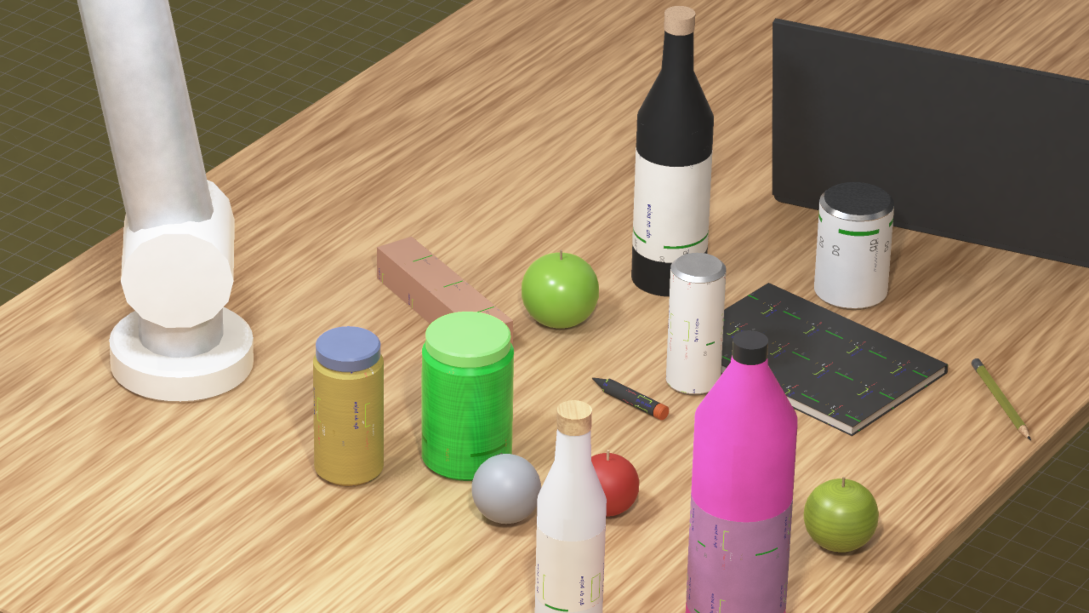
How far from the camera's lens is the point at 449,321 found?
12.188 feet

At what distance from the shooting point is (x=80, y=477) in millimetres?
3733

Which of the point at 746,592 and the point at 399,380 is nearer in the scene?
the point at 746,592

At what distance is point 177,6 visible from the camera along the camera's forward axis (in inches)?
233.46

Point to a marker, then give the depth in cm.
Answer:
[633,398], 384.5 cm

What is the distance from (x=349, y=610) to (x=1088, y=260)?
0.951m

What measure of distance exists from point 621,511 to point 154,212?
0.524 metres

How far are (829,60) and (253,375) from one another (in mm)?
674

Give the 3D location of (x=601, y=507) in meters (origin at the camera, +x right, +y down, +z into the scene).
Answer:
(0.049, 0.174, 3.460)

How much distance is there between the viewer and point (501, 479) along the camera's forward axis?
11.954 ft

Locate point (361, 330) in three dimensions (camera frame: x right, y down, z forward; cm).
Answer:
(-16.9, 2.2, 369.5)

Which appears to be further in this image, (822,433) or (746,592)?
(822,433)

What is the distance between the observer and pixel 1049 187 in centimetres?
404.7

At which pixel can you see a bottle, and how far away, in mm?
(742, 488), 3402 mm

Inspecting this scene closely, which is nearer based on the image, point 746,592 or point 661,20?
point 746,592

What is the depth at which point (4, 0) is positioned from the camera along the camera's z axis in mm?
5935

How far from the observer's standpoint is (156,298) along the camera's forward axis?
149.29 inches

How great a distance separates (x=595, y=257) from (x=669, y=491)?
0.427m

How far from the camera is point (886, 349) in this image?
3.931 meters
